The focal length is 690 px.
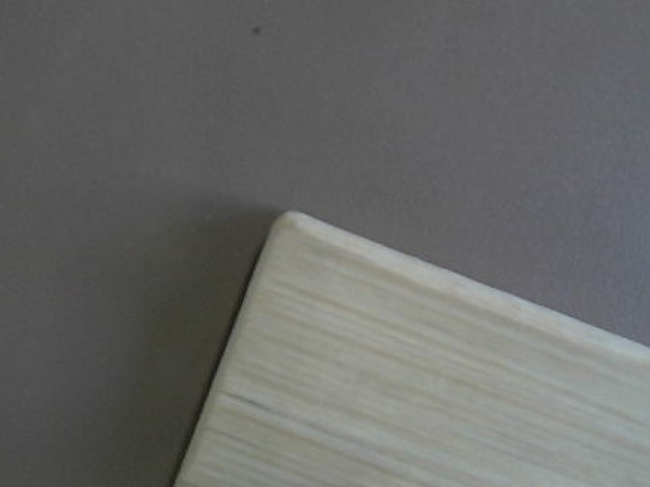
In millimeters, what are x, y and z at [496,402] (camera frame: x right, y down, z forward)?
(37, 34, 149)

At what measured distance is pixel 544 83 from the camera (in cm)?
15.9

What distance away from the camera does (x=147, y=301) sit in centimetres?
16.5

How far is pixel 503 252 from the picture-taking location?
162mm

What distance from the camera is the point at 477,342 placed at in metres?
0.15

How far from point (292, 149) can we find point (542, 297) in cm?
6.8

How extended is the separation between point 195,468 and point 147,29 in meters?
0.10

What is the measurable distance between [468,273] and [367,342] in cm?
3.2

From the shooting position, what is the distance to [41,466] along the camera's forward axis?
17.0 centimetres

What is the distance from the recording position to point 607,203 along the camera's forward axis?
16.1 centimetres

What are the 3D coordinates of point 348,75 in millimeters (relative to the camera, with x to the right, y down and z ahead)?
(5, -38, 159)

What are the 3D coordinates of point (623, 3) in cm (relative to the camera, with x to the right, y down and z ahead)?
(6.7, -5.4, 15.7)

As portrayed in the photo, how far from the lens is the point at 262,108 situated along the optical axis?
0.526 feet

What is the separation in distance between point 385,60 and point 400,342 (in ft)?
0.21

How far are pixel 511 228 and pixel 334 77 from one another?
0.05 metres

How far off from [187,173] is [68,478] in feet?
0.27

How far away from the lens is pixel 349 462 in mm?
150

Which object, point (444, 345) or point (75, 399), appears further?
point (75, 399)

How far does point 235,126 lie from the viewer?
161mm
